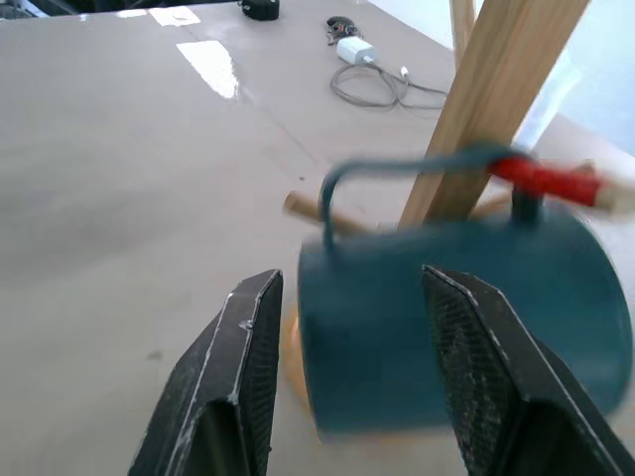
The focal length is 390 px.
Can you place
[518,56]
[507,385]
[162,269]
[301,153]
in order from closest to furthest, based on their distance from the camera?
1. [507,385]
2. [518,56]
3. [162,269]
4. [301,153]

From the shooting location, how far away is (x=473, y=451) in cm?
7.2

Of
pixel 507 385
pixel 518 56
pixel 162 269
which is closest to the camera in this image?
pixel 507 385

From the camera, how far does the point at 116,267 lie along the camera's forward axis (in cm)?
27.1

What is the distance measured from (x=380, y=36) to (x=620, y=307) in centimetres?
60.9

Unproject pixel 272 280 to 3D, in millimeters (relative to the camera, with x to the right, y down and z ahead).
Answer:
(-10, 10, 95)

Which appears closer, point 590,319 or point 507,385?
point 507,385

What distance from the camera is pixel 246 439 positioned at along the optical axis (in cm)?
6.4

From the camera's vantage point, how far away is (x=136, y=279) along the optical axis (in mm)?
266

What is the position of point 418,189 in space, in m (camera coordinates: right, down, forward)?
(0.040, -0.018, 0.149)

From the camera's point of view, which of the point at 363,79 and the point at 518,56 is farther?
the point at 363,79

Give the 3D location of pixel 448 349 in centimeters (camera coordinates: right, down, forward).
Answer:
(2.9, 2.4, 8.3)

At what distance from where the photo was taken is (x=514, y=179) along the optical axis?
11.9 cm

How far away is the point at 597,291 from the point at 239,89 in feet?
1.408

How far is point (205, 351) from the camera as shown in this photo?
0.068m

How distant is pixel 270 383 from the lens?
0.080 meters

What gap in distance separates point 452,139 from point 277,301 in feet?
0.258

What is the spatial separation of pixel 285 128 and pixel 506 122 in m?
0.320

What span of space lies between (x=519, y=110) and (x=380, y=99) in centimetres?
39.5

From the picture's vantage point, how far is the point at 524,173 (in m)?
0.116

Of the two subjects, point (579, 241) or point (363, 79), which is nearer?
point (579, 241)

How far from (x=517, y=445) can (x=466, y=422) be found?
0.013 m

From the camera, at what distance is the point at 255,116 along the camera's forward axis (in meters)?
0.425
